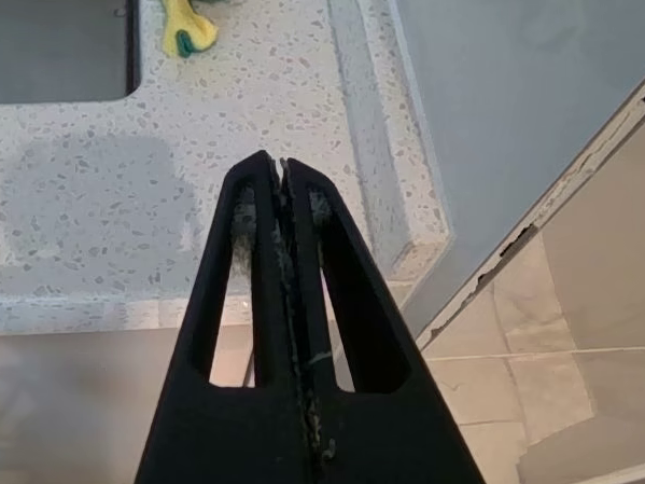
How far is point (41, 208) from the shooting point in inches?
11.69

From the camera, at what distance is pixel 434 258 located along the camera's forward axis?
312 millimetres

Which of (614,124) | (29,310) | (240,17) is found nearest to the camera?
(614,124)

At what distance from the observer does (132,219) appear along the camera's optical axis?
30.4 cm

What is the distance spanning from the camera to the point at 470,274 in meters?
0.289

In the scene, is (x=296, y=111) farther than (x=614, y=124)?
Yes

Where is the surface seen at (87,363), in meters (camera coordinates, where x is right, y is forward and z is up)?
(-0.119, 0.345, -0.062)

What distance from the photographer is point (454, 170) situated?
29.1cm

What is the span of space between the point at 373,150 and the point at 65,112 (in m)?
0.147

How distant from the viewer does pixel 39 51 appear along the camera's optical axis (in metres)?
0.602

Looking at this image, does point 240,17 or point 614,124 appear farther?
point 240,17

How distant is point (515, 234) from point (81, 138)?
195 millimetres

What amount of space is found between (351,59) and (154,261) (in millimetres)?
140

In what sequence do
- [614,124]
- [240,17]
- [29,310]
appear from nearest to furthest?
[614,124] < [29,310] < [240,17]

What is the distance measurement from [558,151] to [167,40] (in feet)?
0.670

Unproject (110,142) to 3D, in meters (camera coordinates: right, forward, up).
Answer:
(-0.100, 0.319, 0.047)

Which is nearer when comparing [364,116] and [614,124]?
[614,124]

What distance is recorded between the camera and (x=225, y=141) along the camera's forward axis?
332 mm

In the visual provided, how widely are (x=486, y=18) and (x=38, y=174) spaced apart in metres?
0.199

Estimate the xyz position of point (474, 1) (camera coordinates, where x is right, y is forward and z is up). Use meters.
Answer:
(0.054, 0.263, 0.088)

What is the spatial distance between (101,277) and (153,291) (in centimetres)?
2.3

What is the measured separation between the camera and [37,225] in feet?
0.962

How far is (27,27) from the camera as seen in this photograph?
61.3cm
